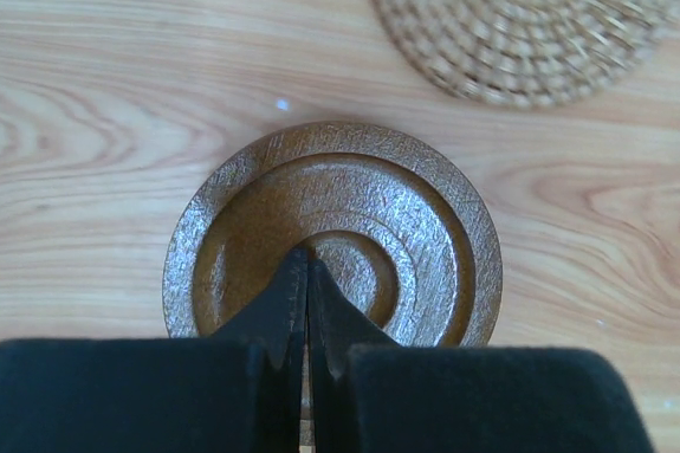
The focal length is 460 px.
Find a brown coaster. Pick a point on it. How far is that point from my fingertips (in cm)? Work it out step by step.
Where the fingertips would meet: pixel (306, 267), depth ≈ 14.9 cm
Brown coaster: pixel (402, 232), depth ≈ 14.2 cm
Forward = object depth - fingertip depth = 14.2 - 14.9 = -0.7 cm
Right of the fingertips ≈ 3.0 cm
Down from the fingertips ≈ -1.2 cm
Total distance = √(forward² + right² + down²) = √((-0.7)² + 3.0² + (-1.2)²) = 3.3 cm
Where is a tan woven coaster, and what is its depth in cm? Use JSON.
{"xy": [523, 15], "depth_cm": 14.3}
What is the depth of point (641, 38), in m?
0.148
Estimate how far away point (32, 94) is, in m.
0.139
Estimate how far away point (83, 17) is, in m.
0.136
